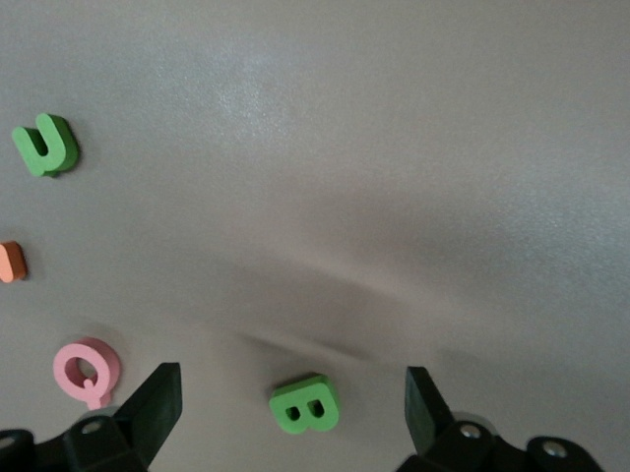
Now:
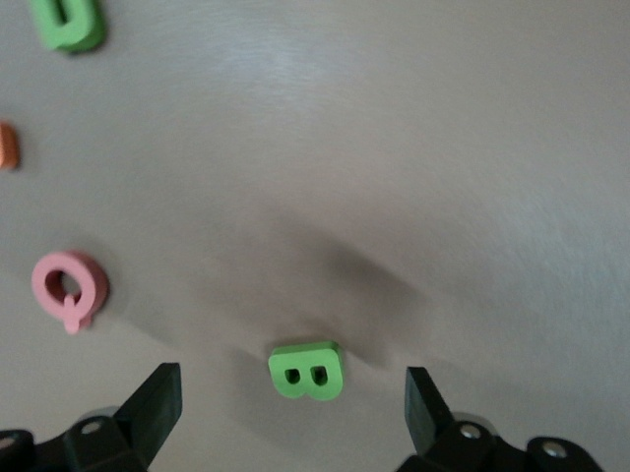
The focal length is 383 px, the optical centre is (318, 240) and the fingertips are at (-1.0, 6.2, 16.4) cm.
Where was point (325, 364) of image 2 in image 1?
[319, 397]
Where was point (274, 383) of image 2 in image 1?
[278, 424]
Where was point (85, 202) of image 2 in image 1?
[88, 295]
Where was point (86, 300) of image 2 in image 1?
[102, 379]
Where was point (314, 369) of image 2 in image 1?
[311, 403]
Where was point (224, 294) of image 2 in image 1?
[222, 351]
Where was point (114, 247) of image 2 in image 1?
[120, 328]
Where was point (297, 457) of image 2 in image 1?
out of view
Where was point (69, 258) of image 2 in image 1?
[82, 345]
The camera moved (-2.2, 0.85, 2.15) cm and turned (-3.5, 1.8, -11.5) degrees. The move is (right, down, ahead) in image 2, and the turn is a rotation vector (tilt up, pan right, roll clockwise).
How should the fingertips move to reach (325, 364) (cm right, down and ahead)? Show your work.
Same point in image 1: (319, 397)
Lens distortion: small
Without the rotation = (319, 397) rotated by (3.5, -1.8, 11.5) degrees = (279, 367)
Parallax in x = 279 - 325 = -46 px
Pixels from centre = 279 - 318 = -39 px
Depth = (focal length * move right - pixels from centre * move ahead) / parallax = (383 * (-2.2) - (-39) * 2.15) / (-46) = (-842.6 - (-83.85)) / (-46) = -758.75 / (-46) = 16.5 cm
Right of the camera = (x - centre x) * depth / focal length = (325 - 318) * 16.5 / 383 = 0.3 cm
Down from the camera = (y - centre y) * depth / focal length = (364 - 240) * 16.5 / 383 = 5.3 cm
Offset = (right, down, depth) - fingertips = (0.3, 5.3, 16.5) - (-1.0, 6.2, 16.4) = (1.3, -0.9, 0.1) cm
Between the fingers? yes
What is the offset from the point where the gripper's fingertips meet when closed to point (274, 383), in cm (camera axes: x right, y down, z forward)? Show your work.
Same point in image 1: (278, 424)
Lens distortion: small
Without the rotation = (278, 424) rotated by (3.5, -1.8, 11.5) degrees = (234, 385)
Parallax in x = 234 - 274 = -40 px
Pixels from centre = 234 - 318 = -84 px
Depth = (focal length * move right - pixels from centre * move ahead) / parallax = (383 * (-2.2) - (-84) * 2.15) / (-40) = (-842.6 - (-180.6)) / (-40) = -662 / (-40) = 16.6 cm
Right of the camera = (x - centre x) * depth / focal length = (274 - 318) * 16.6 / 383 = -1.9 cm
Down from the camera = (y - centre y) * depth / focal length = (383 - 240) * 16.6 / 383 = 6.2 cm
Offset = (right, down, depth) - fingertips = (-1.9, 6.2, 16.6) - (-1.0, 6.2, 16.4) = (-0.9, 0.0, 0.2) cm
Between the fingers? yes
